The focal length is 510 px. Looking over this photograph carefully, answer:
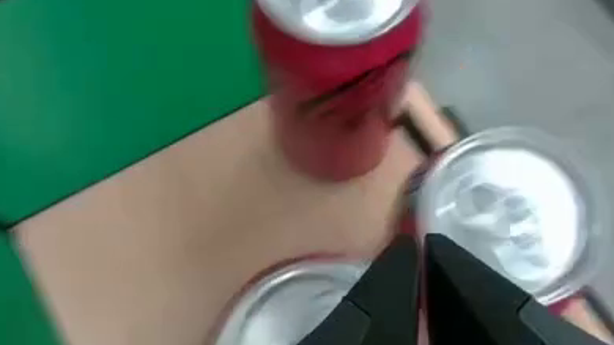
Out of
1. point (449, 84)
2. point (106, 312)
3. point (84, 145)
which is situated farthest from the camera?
point (449, 84)

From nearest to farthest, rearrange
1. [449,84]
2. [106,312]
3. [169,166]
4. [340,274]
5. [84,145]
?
[340,274], [106,312], [169,166], [84,145], [449,84]

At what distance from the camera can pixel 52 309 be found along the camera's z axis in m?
0.26

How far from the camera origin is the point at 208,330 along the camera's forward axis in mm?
252

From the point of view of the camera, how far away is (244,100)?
0.35 meters

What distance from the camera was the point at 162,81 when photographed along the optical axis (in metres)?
0.35

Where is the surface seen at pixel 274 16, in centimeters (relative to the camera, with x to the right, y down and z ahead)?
(-1.0, -5.1, 17.1)

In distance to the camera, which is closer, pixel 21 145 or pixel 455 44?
pixel 21 145

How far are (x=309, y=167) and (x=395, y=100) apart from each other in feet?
0.21

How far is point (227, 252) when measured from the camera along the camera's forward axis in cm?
26.5

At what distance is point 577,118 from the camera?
1.25 metres

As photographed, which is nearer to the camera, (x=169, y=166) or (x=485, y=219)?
(x=485, y=219)

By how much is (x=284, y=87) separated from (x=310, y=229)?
0.10 meters

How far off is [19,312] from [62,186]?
0.07 metres

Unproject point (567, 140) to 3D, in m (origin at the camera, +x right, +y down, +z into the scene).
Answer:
(0.660, -0.081, 1.221)

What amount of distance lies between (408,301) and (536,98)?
1350 millimetres

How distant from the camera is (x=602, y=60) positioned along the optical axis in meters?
1.31

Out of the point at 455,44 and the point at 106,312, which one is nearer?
the point at 106,312

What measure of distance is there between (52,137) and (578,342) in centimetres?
34.4

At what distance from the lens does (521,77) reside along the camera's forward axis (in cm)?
129.6

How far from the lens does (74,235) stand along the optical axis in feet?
0.89

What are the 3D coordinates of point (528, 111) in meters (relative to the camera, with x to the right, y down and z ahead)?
(0.570, -0.159, 1.257)

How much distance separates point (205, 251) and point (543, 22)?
1384 mm
